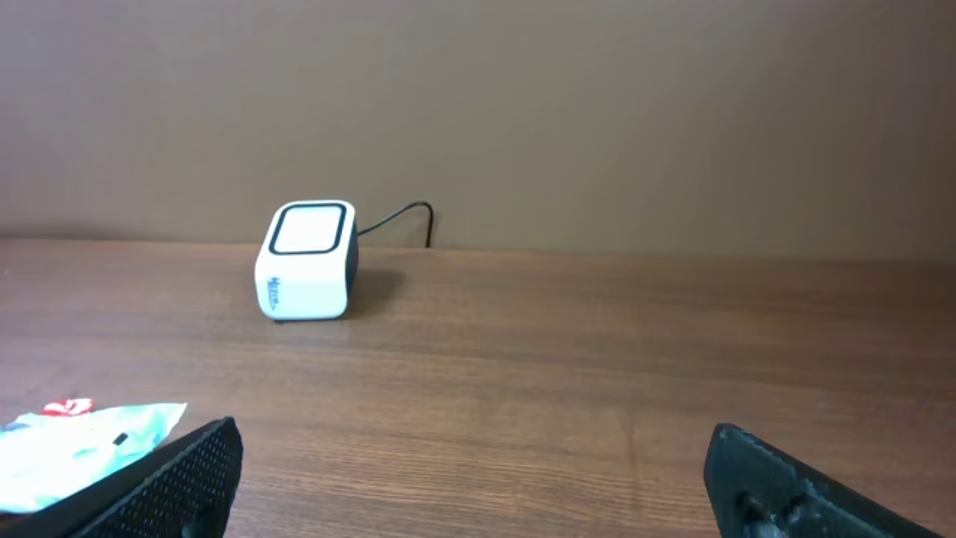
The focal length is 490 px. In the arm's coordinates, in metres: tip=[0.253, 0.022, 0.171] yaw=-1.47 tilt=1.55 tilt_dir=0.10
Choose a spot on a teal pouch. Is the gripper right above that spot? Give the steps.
Teal pouch: at (82, 438)
Where the gripper would land: below the picture
Offset right in the picture ≈ -0.243 m
Offset up in the picture ≈ 0.148 m
Picture right, in the arm's axes = (cos(yaw), sin(yaw)) = (cos(-1.47), sin(-1.47)) = (0.101, -0.995)
Picture up, in the arm's axes = (-sin(yaw), cos(yaw)) = (0.995, 0.101)
Move = offset right × picture right + offset up × picture up = -0.243 × (0.101, -0.995) + 0.148 × (0.995, 0.101) = (0.123, 0.257) m
New position = tip + move = (0.253, 0.022) + (0.123, 0.257) = (0.376, 0.279) m
Length of the move = √(0.123² + 0.257²) = 0.285 m
Lined up (within 0.02 m)? 0.285 ≥ 0.02, so no
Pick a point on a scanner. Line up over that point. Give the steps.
Scanner: at (311, 262)
Where the gripper would land: below the picture
Offset right in the picture ≈ -0.162 m
Offset up in the picture ≈ 0.355 m
Picture right, in the arm's axes = (cos(yaw), sin(yaw)) = (cos(-1.47), sin(-1.47)) = (0.101, -0.995)
Picture up, in the arm's axes = (-sin(yaw), cos(yaw)) = (0.995, 0.101)
Move = offset right × picture right + offset up × picture up = -0.162 × (0.101, -0.995) + 0.355 × (0.995, 0.101) = (0.337, 0.197) m
New position = tip + move = (0.253, 0.022) + (0.337, 0.197) = (0.590, 0.219) m
Length of the move = √(0.337² + 0.197²) = 0.390 m
Already lined up (within 0.02 m)? 0.390 ≥ 0.02, so no
